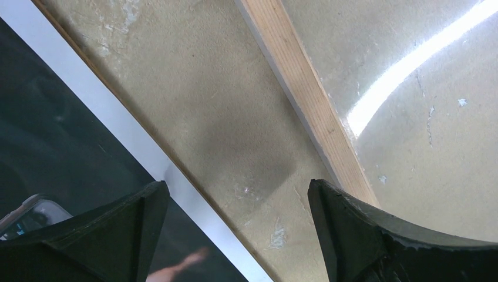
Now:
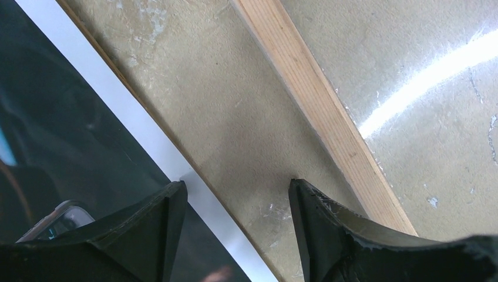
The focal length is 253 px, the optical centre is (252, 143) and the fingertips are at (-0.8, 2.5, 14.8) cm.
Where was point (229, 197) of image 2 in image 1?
[207, 182]
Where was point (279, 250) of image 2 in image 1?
[253, 227]
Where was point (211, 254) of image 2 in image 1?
[189, 238]
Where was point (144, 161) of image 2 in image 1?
[119, 152]
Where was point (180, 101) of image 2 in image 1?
[156, 92]
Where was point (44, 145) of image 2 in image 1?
[8, 138]
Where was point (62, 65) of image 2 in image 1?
[27, 53]
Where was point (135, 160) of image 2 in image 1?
[109, 152]
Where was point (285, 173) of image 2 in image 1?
[258, 159]
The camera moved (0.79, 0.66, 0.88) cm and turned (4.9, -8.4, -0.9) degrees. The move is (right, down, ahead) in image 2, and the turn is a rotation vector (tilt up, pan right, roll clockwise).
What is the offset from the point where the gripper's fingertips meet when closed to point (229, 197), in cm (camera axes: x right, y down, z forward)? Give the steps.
Same point in image 1: (207, 182)
Lens distortion: small
Corrected for the turn = (207, 182) rotated by (-4.9, 8.4, 0.9) degrees = (243, 203)
Disparity in x = 243 - 229 = 14 px
Pixels from centre = 243 - 252 = -9 px
Depth = (focal length * move right - pixels from centre * move ahead) / disparity = (253 * 0.79 - (-9) * 0.88) / 14 = (199.87 - (-7.92)) / 14 = 207.79 / 14 = 14.8 cm
Right of the camera = (x - centre x) * depth / focal length = (229 - 252) * 14.8 / 253 = -1.3 cm
Down from the camera = (y - centre y) * depth / focal length = (197 - 143) * 14.8 / 253 = 3.2 cm
From the fingertips = (right, down, depth) - fingertips = (-1.3, 3.2, 14.8) - (-0.8, 2.5, 14.8) = (-0.5, 0.7, 0.0) cm
Between the fingers? yes
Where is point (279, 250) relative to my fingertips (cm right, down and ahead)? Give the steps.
Same point in image 1: (253, 227)
Lens distortion: small
Corrected for the turn = (253, 227) rotated by (-4.9, 8.4, 0.9) degrees = (289, 253)
Disparity in x = 289 - 279 = 10 px
Pixels from centre = 289 - 252 = 37 px
Depth = (focal length * move right - pixels from centre * move ahead) / disparity = (253 * 0.79 - 37 * 0.88) / 10 = (199.87 - 32.56) / 10 = 167.31 / 10 = 16.7 cm
Right of the camera = (x - centre x) * depth / focal length = (279 - 252) * 16.7 / 253 = 1.8 cm
Down from the camera = (y - centre y) * depth / focal length = (250 - 143) * 16.7 / 253 = 7.1 cm
From the fingertips = (right, down, depth) - fingertips = (1.8, 7.1, 16.7) - (-0.8, 2.5, 14.8) = (2.6, 4.6, 1.9) cm
Between the fingers? no
